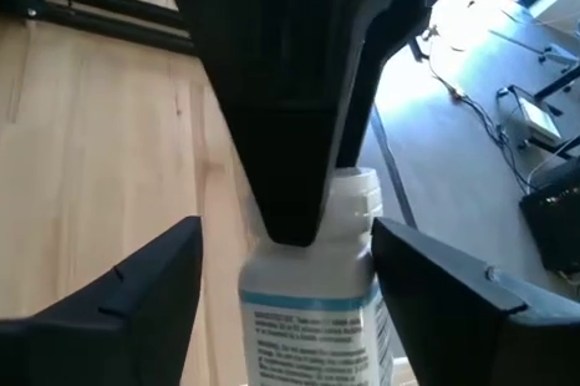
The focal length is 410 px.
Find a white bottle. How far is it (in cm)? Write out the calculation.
Location: (315, 318)
Opposite edges: (238, 285), (375, 276)
Size in the image = √((375 − 238)² + (285 − 276)²) = 137 px
Physical size ≈ 3.6 cm
Depth = focal length × physical size / size in the image = 410 × 3.6 / 137 = 10.8 cm
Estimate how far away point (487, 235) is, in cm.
216.6
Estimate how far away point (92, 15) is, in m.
0.573
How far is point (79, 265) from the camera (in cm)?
40.8
